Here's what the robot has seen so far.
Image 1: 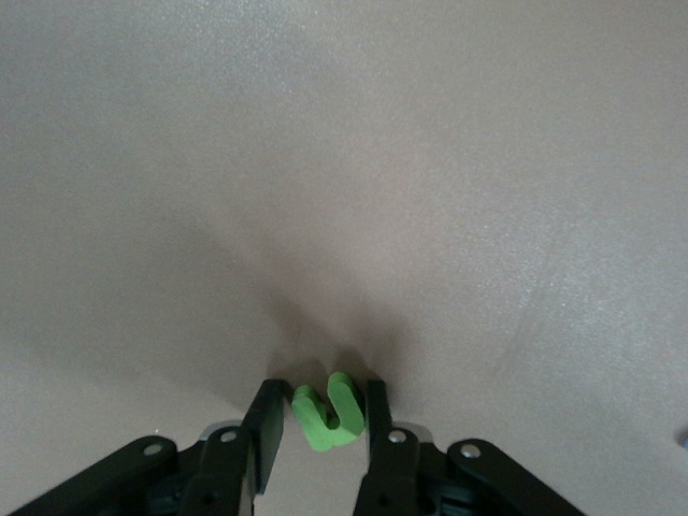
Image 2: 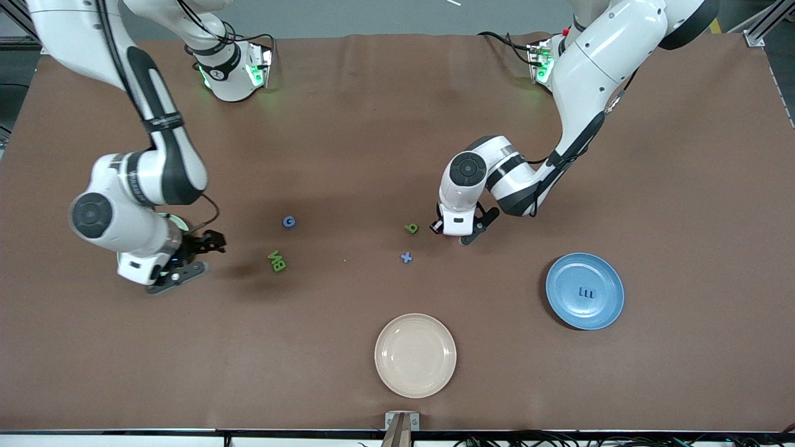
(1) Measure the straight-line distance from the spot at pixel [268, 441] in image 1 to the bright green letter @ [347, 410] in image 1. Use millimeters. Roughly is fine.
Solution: 29 mm
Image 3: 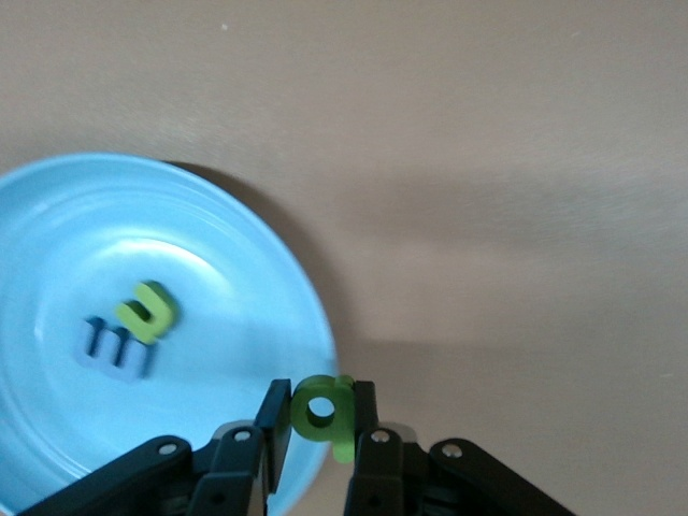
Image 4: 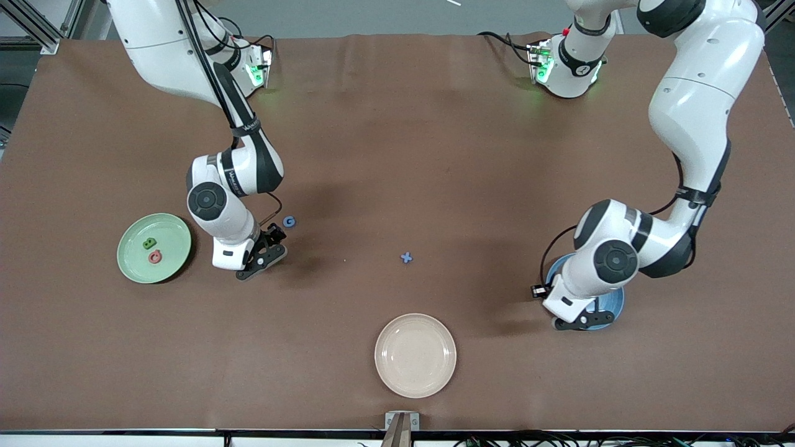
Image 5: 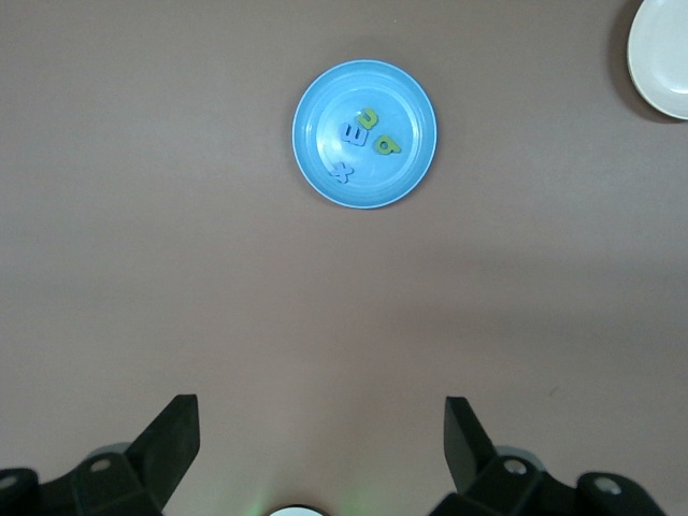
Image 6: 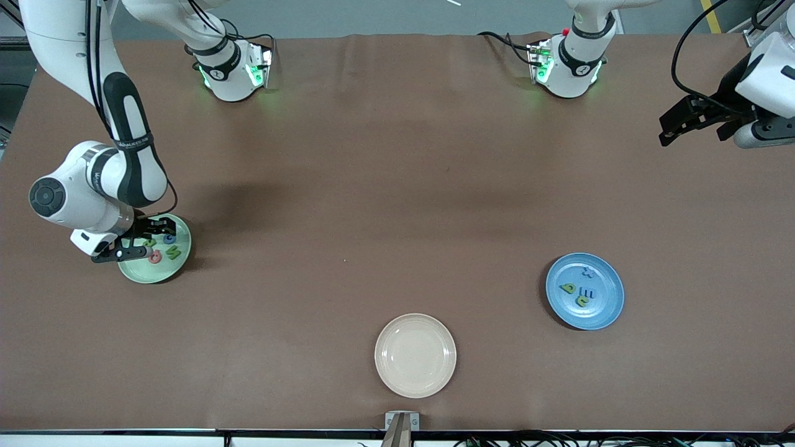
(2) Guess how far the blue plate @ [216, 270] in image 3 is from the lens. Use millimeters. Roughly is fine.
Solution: 199 mm
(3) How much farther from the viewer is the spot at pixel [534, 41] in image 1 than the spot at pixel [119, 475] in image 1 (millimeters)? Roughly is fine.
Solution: 30 mm
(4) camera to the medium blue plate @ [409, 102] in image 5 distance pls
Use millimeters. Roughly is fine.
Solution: 577 mm
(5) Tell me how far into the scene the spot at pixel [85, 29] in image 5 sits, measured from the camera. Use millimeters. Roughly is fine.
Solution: 590 mm
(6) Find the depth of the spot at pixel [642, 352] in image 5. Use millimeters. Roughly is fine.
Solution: 636 mm
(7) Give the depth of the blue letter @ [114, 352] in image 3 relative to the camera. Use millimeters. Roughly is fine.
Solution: 204 mm
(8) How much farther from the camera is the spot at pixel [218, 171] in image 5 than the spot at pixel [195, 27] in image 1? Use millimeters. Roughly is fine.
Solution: 484 mm
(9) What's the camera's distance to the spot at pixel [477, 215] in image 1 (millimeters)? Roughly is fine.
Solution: 140 mm
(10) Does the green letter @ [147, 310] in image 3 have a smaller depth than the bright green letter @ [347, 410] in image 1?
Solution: no
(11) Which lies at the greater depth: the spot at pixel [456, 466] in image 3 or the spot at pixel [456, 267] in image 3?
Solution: the spot at pixel [456, 267] in image 3
